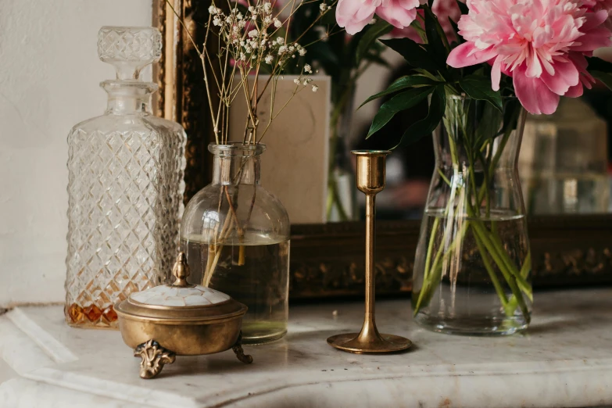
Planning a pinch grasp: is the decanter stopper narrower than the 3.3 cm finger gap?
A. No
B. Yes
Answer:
A
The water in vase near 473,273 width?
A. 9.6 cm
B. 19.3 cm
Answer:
A
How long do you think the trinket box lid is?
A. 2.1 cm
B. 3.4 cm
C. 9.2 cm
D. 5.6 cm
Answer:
C
